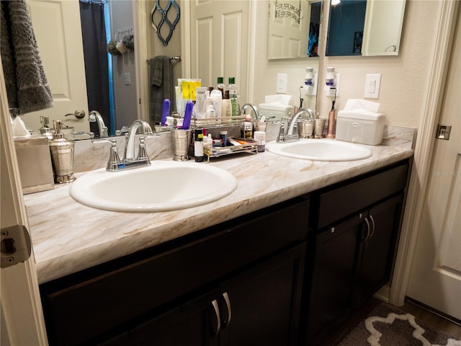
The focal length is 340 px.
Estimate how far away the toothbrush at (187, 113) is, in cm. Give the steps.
Edges: (190, 101), (185, 129)
Actual size across the view: about 11.4 cm
Apparent size = sqrt((190 - 185)^2 + (129 - 101)^2) = 28 px
Depth = focal length * actual size / apparent size = 340 * 11.4 / 28 = 138.4 cm
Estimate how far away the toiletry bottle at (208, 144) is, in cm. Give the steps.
Edges: (208, 134), (208, 155)
Actual size across the view: about 8.5 cm
Apparent size = 155 - 134 = 21 px
Depth = focal length * actual size / apparent size = 340 * 8.5 / 21 = 137.6 cm
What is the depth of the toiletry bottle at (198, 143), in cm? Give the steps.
Edges: (198, 128), (198, 162)
Actual size across the view: about 12.8 cm
Apparent size = 162 - 128 = 34 px
Depth = focal length * actual size / apparent size = 340 * 12.8 / 34 = 128.0 cm
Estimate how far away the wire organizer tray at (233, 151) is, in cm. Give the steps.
Edges: (204, 153), (257, 144)
Actual size across the view: about 22.3 cm
Apparent size = sqrt((257 - 204)^2 + (153 - 144)^2) = 54 px
Depth = focal length * actual size / apparent size = 340 * 22.3 / 54 = 140.4 cm
